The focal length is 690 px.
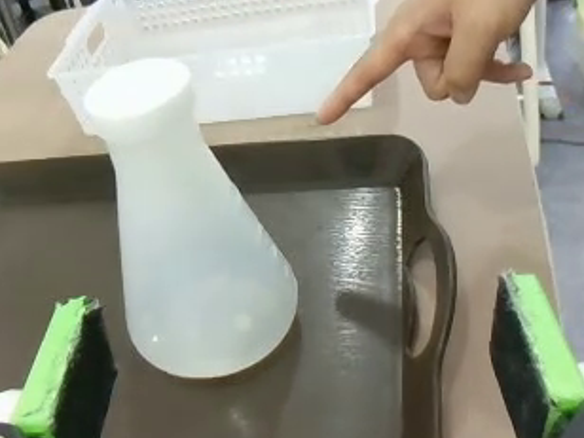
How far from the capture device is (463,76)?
0.385 metres

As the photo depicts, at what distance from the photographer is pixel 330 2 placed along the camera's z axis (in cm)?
70.2

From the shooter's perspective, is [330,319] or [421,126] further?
[421,126]

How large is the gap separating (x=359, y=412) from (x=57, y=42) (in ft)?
2.066

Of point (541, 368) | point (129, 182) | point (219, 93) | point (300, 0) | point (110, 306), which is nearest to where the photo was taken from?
point (541, 368)

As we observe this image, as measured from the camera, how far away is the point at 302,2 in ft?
2.322

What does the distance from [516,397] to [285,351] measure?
0.897 ft

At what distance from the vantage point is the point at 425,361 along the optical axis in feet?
1.181

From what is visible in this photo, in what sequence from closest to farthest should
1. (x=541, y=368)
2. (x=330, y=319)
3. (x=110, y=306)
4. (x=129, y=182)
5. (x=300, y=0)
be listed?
(x=541, y=368) → (x=129, y=182) → (x=330, y=319) → (x=110, y=306) → (x=300, y=0)

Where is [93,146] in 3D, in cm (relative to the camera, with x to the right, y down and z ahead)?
(-17.9, -6.3, 60.2)

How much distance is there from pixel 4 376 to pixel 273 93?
31.4cm

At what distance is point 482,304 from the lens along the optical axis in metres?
0.399

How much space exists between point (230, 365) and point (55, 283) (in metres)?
0.171

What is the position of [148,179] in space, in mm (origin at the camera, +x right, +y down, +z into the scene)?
(-66, -18, 313)

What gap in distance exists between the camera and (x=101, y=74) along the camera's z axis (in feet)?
1.906

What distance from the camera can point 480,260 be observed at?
42.4cm

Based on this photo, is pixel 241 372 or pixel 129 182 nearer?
pixel 129 182

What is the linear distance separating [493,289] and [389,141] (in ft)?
0.451

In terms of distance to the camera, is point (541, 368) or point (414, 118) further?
point (414, 118)

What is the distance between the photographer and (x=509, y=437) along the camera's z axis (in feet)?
1.080

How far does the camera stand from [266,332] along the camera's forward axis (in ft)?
1.237

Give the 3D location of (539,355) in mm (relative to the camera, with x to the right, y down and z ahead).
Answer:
(47, 27, 124)

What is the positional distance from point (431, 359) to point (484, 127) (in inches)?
9.50
